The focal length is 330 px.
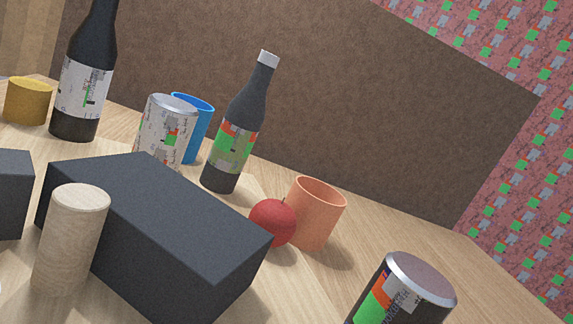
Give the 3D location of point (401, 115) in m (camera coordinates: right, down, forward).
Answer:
(0.304, -0.125, 0.870)

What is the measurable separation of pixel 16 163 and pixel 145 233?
0.126m

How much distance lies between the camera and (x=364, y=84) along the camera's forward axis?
32.61 inches

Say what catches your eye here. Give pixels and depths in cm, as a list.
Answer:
- mug (313, 212): 46.3 cm
- bottle (239, 129): 49.3 cm
- can (165, 129): 46.1 cm
- cylinder (27, 101): 45.1 cm

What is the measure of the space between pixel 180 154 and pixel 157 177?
150 mm

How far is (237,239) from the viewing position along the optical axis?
30.7cm

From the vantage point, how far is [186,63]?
758mm

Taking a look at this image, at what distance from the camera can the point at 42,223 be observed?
0.999ft

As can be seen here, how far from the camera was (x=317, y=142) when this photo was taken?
2.848 feet

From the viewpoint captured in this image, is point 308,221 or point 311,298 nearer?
point 311,298

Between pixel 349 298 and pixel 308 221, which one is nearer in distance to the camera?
pixel 349 298

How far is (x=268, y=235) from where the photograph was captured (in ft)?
1.112

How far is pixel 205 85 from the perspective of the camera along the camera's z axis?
2.560 feet

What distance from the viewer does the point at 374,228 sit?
68.9cm

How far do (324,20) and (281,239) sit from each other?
0.556m

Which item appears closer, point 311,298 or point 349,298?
point 311,298

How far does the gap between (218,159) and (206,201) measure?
170mm

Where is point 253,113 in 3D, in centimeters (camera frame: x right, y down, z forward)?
(-5.0, -7.2, 48.9)
